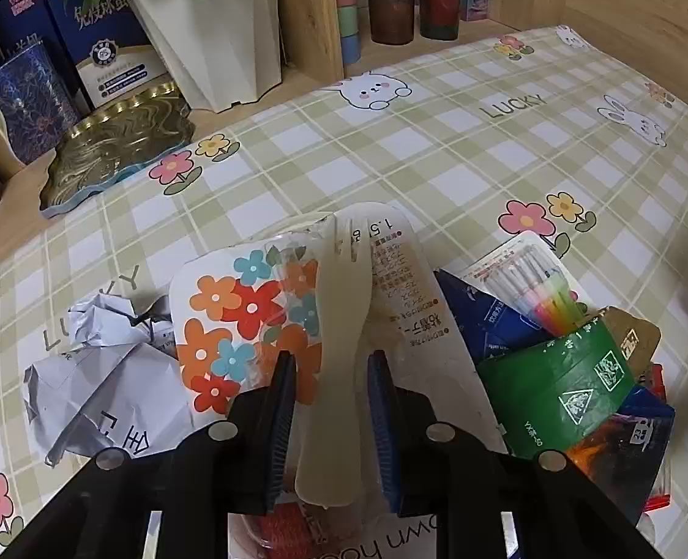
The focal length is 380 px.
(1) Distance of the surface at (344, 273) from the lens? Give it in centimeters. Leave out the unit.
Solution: 15.2
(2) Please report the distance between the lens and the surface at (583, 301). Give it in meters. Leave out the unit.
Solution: 0.191
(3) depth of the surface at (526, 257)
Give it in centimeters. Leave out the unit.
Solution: 20.9
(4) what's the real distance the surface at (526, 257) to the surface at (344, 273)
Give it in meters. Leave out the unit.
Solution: 0.124
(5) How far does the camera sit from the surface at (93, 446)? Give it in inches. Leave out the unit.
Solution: 4.4
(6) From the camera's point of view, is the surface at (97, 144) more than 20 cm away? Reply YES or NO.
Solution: YES
